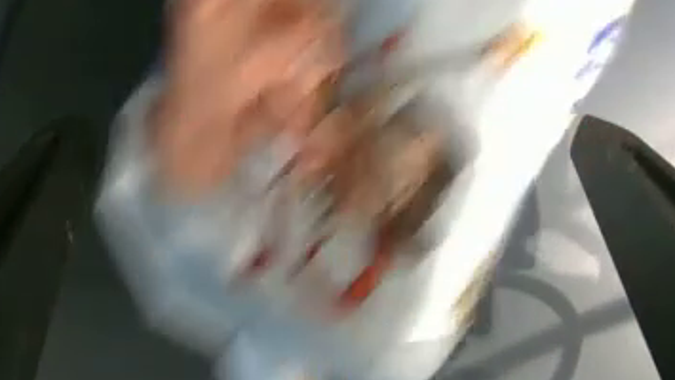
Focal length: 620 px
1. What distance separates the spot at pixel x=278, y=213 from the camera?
It's about 12.5cm away.
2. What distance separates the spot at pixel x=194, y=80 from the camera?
It's about 12.3cm away.
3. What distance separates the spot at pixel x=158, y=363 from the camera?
It's about 24.7cm away.
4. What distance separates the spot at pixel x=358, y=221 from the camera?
It's about 12.1cm away.
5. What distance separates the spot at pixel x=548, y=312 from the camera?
It's about 20.1cm away.
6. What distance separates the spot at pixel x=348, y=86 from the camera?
It's about 11.8cm away.
